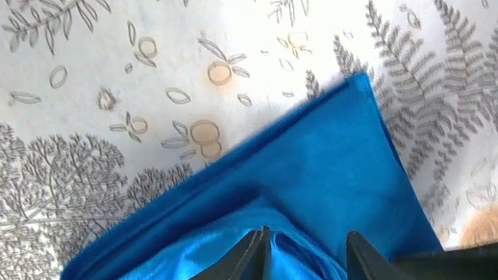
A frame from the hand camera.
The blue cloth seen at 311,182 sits 0.04 m from the gripper's fingertips.
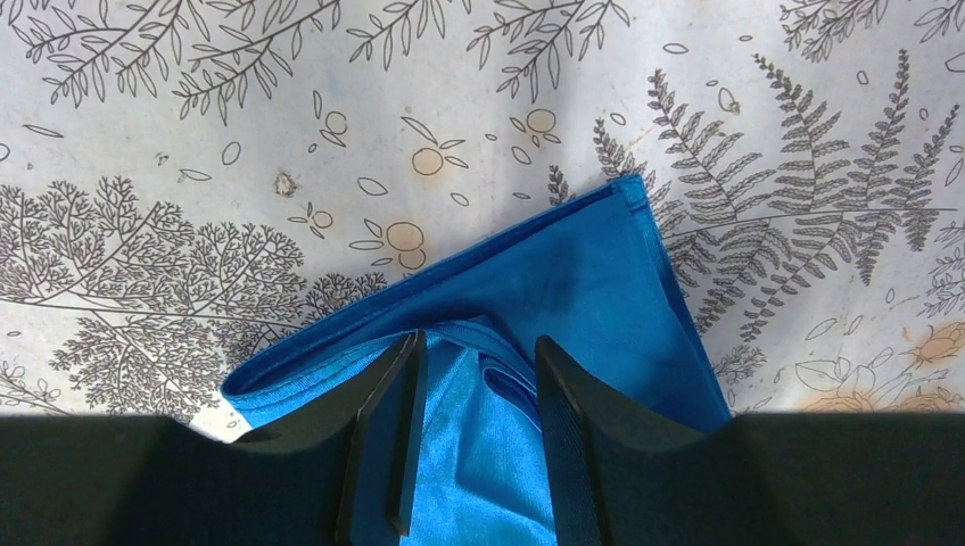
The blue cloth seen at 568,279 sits 0.03 m from the gripper's fingertips.
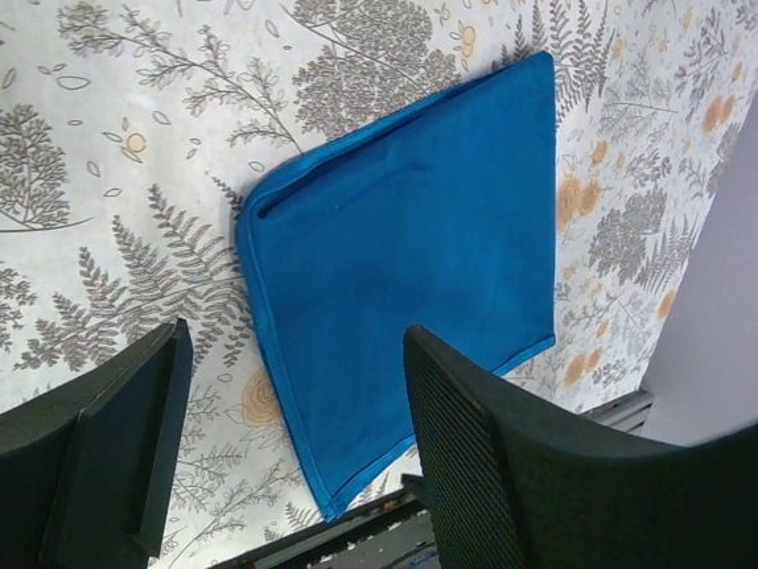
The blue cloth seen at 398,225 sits 0.18 m from the gripper's fingertips.
